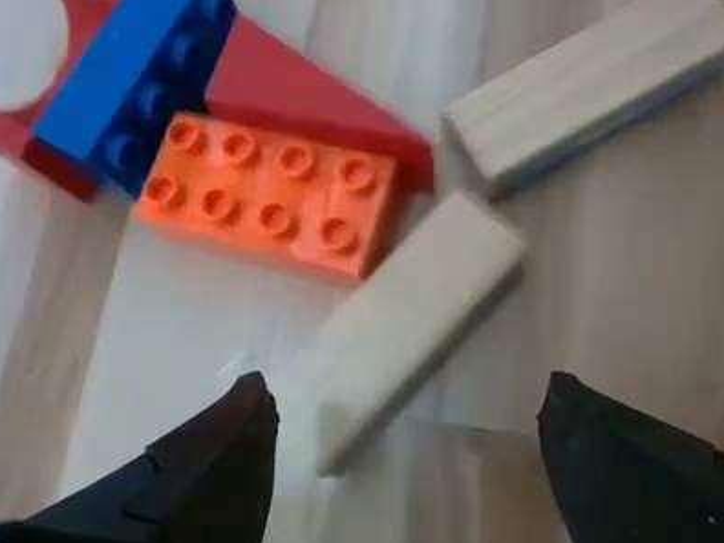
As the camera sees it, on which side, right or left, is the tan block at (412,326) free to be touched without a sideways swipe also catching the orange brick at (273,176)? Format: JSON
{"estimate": "right"}
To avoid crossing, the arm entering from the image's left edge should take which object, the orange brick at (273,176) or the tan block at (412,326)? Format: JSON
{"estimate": "the orange brick"}
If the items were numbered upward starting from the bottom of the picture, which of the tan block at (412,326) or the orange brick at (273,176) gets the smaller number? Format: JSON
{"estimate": "the tan block"}
